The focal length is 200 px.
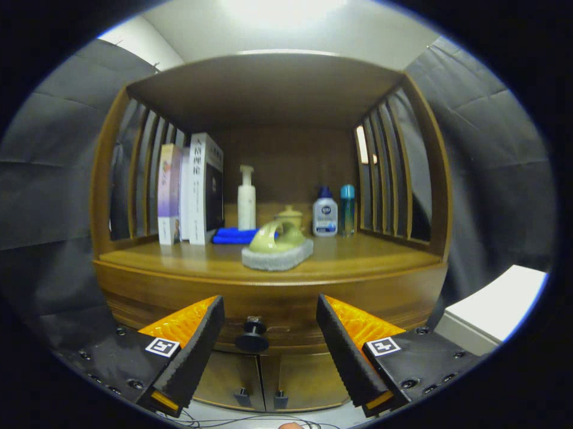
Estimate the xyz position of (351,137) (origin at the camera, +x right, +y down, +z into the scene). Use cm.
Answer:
(20.9, -28.4, 55.8)

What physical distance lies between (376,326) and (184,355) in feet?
0.345

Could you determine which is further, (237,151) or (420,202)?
(237,151)

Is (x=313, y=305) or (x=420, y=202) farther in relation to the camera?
(x=420, y=202)

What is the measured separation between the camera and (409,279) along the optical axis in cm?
20.2

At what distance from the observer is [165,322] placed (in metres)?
0.085

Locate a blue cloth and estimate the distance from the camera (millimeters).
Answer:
[233,236], 387 millimeters

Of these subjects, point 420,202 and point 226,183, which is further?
point 226,183

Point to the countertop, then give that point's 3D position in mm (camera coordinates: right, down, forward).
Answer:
(364,259), at (114, 73, 259)

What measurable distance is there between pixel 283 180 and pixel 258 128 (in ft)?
0.699

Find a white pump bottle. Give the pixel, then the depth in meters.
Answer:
(246,199), 0.449 meters

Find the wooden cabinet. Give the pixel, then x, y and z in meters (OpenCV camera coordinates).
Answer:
(269, 298), at (-0.018, 0.106, 0.197)

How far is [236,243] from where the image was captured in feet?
1.232

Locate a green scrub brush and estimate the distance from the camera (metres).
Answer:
[279, 245], 0.242 metres

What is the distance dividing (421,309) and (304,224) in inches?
15.87

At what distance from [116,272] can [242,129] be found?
55.4 centimetres

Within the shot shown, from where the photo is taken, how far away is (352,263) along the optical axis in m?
0.244

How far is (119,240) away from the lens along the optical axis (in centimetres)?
26.1

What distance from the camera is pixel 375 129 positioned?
41.4 centimetres

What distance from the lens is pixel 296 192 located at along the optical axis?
56.1 centimetres

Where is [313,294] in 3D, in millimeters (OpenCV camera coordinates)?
(31, 100, 198)

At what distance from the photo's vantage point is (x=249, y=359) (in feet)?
0.670
